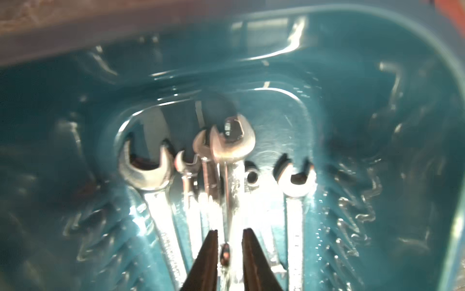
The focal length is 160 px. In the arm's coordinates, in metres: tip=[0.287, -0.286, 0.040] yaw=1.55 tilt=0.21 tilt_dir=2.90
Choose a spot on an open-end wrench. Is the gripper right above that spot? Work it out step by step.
Open-end wrench: pixel (151, 182)
Spot straight below the gripper: (229, 212)
Offset right in the picture: about -0.051 m
Offset up in the picture: about 0.023 m
Picture right, in the arm's axes = (cos(yaw), sin(yaw)) = (cos(1.55), sin(1.55)) = (0.021, 1.000)
Picture up, in the arm's axes = (-sin(yaw), cos(yaw)) = (-1.000, 0.021)
Move = offset right * picture right + offset up * picture up = -0.051 * (0.021, 1.000) + 0.023 * (-1.000, 0.021) = (-0.024, -0.051) m
Target = tip + move = (0.287, -0.286) + (-0.024, -0.051) = (0.263, -0.337) m
Length of the move = sqrt((-0.024)^2 + (-0.051)^2) = 0.056 m
Lined up (within 0.02 m)? 0.056 >= 0.02, so no
